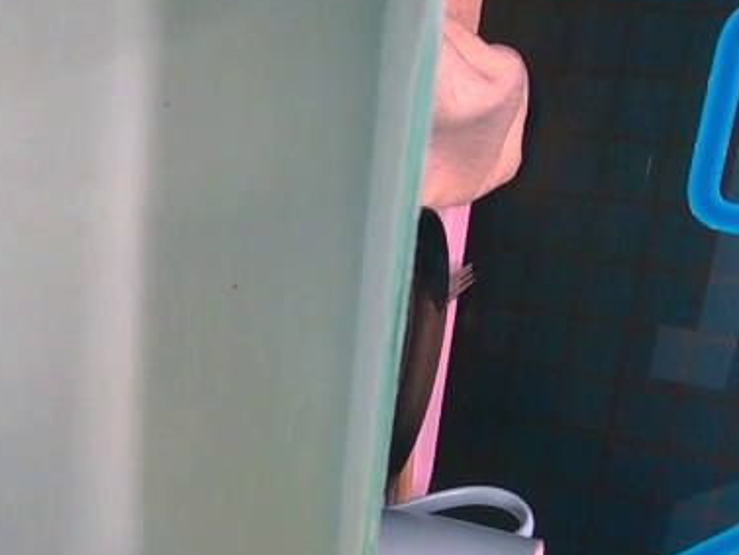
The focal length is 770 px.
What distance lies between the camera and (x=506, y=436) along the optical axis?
524 mm

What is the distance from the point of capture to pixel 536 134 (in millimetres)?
503

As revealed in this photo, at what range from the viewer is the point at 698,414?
1.589 ft

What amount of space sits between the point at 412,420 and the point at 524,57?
240mm

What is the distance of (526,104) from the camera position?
47.1 cm

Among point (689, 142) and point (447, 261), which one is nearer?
point (447, 261)

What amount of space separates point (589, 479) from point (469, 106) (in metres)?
0.298

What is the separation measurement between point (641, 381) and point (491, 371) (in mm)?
96

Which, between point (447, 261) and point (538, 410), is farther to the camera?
point (538, 410)

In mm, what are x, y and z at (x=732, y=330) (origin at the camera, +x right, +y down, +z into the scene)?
(221, 33, 475)

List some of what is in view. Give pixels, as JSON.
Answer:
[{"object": "box", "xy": [57, 269]}]

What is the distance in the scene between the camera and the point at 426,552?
0.332 m

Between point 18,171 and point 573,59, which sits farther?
point 573,59

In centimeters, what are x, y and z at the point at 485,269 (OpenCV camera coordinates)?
(7.7, -0.4, 52.0)

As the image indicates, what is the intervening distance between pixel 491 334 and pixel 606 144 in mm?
140

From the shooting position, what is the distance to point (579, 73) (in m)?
0.492

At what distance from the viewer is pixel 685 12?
18.55 inches

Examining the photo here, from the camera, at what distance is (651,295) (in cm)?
48.8
